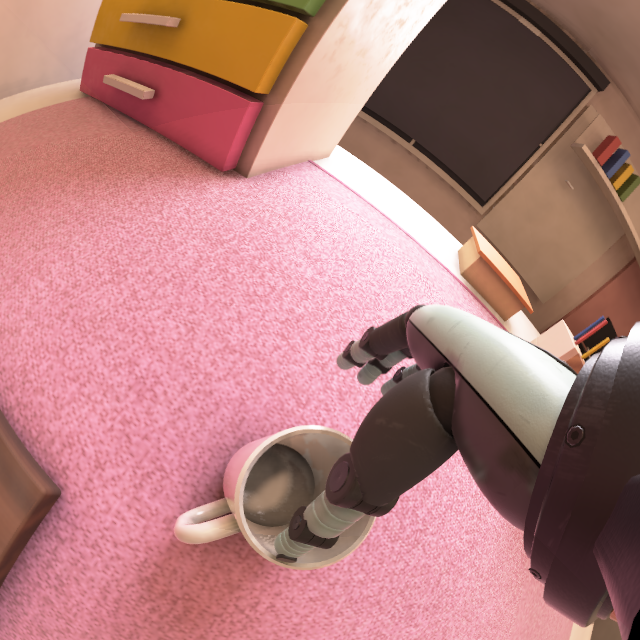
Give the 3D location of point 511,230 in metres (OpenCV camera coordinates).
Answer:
(1.566, -0.732, 1.803)

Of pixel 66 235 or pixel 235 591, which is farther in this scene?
pixel 66 235

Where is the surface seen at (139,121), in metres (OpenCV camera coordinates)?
(-0.362, -0.398, 0.369)

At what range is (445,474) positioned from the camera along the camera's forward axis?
0.278 m

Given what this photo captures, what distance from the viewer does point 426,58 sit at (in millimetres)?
1252

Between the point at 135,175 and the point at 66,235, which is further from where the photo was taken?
the point at 135,175

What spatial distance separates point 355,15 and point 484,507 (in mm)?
733

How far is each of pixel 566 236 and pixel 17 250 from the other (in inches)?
111.40

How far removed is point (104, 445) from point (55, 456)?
0.043m

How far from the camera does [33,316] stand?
14.8 centimetres

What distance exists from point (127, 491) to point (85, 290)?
17.7 centimetres

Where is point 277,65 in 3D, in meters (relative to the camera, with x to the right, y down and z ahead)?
(-0.060, -0.358, 0.269)

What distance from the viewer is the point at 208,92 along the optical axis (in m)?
0.304

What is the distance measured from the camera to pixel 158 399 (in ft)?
0.602

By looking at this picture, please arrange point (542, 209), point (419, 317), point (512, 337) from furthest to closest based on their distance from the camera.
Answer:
point (542, 209) → point (419, 317) → point (512, 337)

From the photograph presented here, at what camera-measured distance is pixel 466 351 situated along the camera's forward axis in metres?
0.069

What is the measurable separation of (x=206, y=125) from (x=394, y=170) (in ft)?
6.766

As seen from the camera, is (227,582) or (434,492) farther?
(434,492)

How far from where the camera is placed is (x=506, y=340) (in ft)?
0.206

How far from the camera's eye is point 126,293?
213mm

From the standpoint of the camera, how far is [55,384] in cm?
13.9

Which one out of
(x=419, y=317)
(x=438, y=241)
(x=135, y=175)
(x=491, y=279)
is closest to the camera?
(x=419, y=317)

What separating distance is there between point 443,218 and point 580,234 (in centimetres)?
127.6
